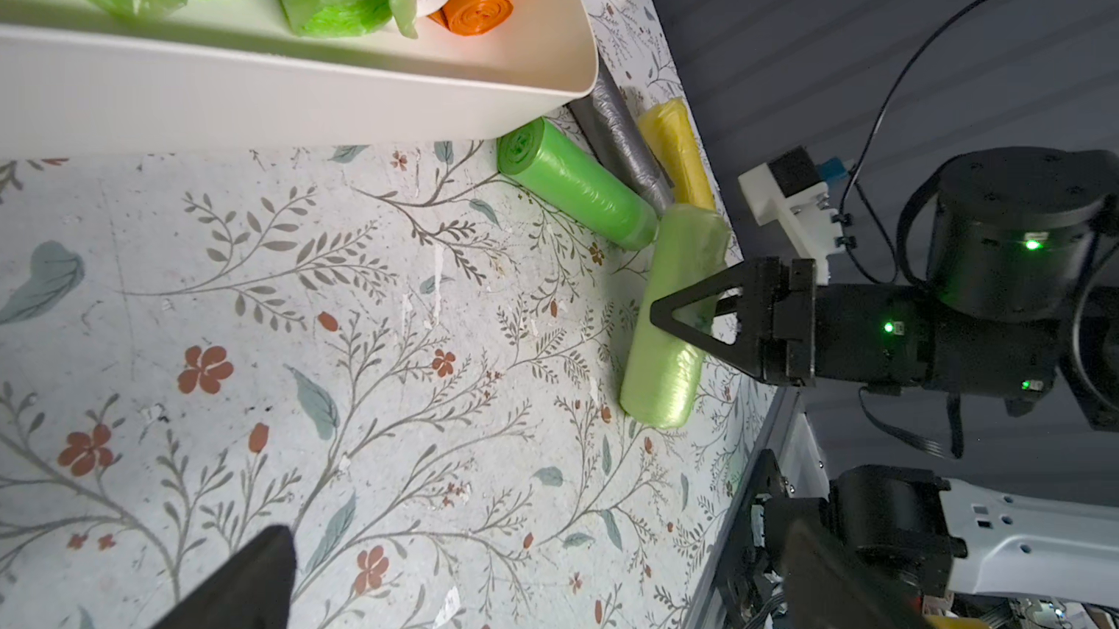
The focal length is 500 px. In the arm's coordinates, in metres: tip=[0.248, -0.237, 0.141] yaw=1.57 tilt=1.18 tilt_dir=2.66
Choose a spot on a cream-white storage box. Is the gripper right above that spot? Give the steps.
Cream-white storage box: pixel (212, 88)
Where the gripper would land: (262, 550)
Gap right in the picture: about -0.067 m
Gap up in the picture: about 0.105 m
Picture right, in the arm's axes = (cos(yaw), sin(yaw)) = (cos(1.57), sin(1.57)) = (0.001, 1.000)
Picture up, in the arm's axes = (-sin(yaw), cos(yaw)) = (-1.000, 0.001)
Move = gap right * picture right + gap up * picture up = -0.067 * (0.001, 1.000) + 0.105 * (-1.000, 0.001) = (-0.105, -0.067) m
Goal = tip + move = (0.248, -0.237) + (-0.105, -0.067) = (0.143, -0.304) m
Distance to move = sqrt((-0.105)^2 + (-0.067)^2) = 0.125 m
Lined up (within 0.02 m)? 0.125 >= 0.02, so no
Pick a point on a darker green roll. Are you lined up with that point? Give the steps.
Darker green roll: pixel (576, 182)
Where the gripper would land: (262, 550)
Gap right in the picture: about 0.134 m
Gap up in the picture: about 0.202 m
Picture right, in the arm's axes = (cos(yaw), sin(yaw)) = (cos(1.57), sin(1.57)) = (0.001, 1.000)
Picture up, in the arm's axes = (-sin(yaw), cos(yaw)) = (-1.000, 0.001)
Move = gap right * picture right + gap up * picture up = 0.134 * (0.001, 1.000) + 0.202 * (-1.000, 0.001) = (-0.202, 0.134) m
Goal = tip + move = (0.248, -0.237) + (-0.202, 0.134) = (0.046, -0.103) m
Distance to move = sqrt((-0.202)^2 + 0.134^2) = 0.242 m
Lined up (within 0.02 m)? 0.242 >= 0.02, so no
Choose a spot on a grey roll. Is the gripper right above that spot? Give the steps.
Grey roll: pixel (617, 140)
Where the gripper would land: (262, 550)
Gap right in the picture: about 0.196 m
Gap up in the picture: about 0.278 m
Picture right, in the arm's axes = (cos(yaw), sin(yaw)) = (cos(1.57), sin(1.57)) = (0.001, 1.000)
Picture up, in the arm's axes = (-sin(yaw), cos(yaw)) = (-1.000, 0.001)
Move = gap right * picture right + gap up * picture up = 0.196 * (0.001, 1.000) + 0.278 * (-1.000, 0.001) = (-0.278, 0.196) m
Goal = tip + move = (0.248, -0.237) + (-0.278, 0.196) = (-0.030, -0.041) m
Distance to move = sqrt((-0.278)^2 + 0.196^2) = 0.340 m
Lined up (within 0.02 m)? 0.340 >= 0.02, so no
